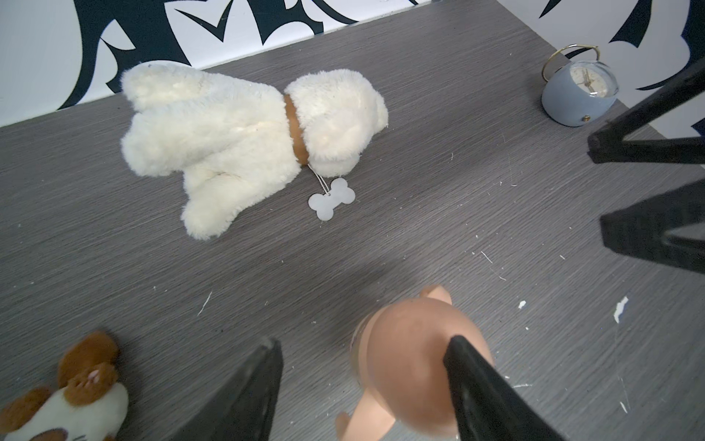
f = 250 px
**Question:** How far does the camera sit from the point at (517, 199)?
a) 31.3 cm
b) 13.2 cm
c) 20.3 cm
**Answer:** a

**Question:** What's nearer the camera in this picture, the point at (282, 34) or the point at (103, 319)?
a) the point at (282, 34)
b) the point at (103, 319)
**Answer:** b

**Question:** depth from camera for the point at (499, 309)
a) 55.6 cm
b) 119.6 cm
c) 25.8 cm
d) 12.0 cm
**Answer:** c

**Question:** Tell me if the point at (81, 305) is farther away than the point at (77, 30).
a) Yes
b) No
**Answer:** b

**Question:** What's the camera's distance to the point at (443, 16)?
a) 10.3 cm
b) 46.9 cm
c) 22.0 cm
**Answer:** b

